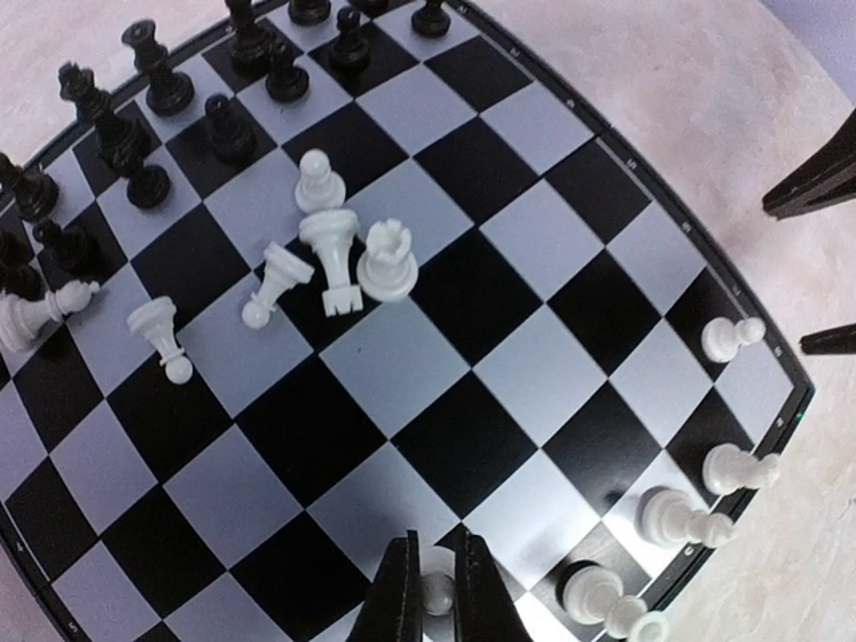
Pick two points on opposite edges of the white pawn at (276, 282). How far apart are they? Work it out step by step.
Actual span ≈ 2.5 cm
Edges: (248, 327), (294, 254)
Span in the image = √((294 − 248)² + (327 − 254)²) = 86 px
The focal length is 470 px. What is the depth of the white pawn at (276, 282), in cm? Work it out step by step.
Distance = focal length × actual span / span in the image = 470 × 2.5 / 86 = 13.7 cm
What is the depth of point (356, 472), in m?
0.127
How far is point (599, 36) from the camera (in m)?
0.198
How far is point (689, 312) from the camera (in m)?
0.151
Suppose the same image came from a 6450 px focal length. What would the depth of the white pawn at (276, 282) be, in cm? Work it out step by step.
Distance = focal length × actual span / span in the image = 6450 × 2.5 / 86 = 187.5 cm
